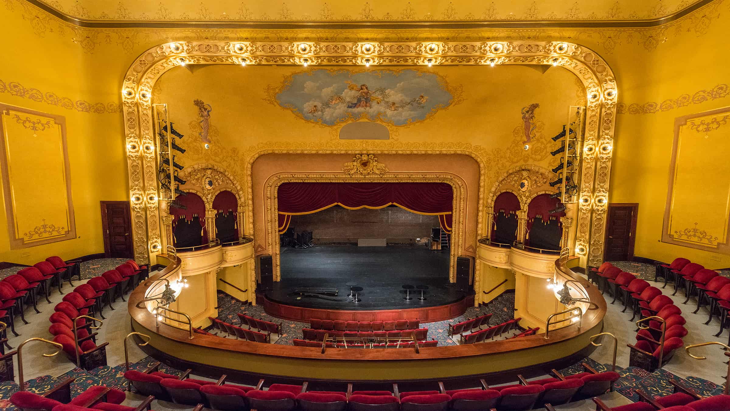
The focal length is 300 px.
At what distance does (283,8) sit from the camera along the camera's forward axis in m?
8.23

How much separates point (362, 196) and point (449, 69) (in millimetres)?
5894

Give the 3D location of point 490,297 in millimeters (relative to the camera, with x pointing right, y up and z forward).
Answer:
(5241, -3865, 12656)

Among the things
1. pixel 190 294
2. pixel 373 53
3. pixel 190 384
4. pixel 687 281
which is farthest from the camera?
pixel 190 294

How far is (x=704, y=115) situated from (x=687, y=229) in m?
2.85

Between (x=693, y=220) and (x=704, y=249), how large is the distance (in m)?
0.73

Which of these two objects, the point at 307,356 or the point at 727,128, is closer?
the point at 307,356

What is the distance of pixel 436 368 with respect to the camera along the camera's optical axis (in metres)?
4.29

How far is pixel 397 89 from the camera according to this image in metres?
10.4

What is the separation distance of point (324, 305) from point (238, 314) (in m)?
2.94

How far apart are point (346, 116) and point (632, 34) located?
887cm

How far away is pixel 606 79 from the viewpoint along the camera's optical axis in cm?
880

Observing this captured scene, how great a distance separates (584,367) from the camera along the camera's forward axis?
4562 mm

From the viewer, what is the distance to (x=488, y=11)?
27.1 ft

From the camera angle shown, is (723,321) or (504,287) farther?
(504,287)

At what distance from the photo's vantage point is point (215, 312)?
11531 mm

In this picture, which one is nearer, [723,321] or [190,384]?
[190,384]

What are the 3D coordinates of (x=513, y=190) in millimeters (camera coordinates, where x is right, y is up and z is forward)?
(5857, 580, 11891)

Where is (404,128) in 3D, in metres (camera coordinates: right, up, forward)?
(1.50, 2.95, 11.62)

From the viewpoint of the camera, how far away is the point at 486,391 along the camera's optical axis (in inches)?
140

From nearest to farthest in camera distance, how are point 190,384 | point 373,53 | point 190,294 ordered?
point 190,384, point 373,53, point 190,294

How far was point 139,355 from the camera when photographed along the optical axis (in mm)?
4898

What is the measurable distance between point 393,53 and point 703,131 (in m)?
8.01
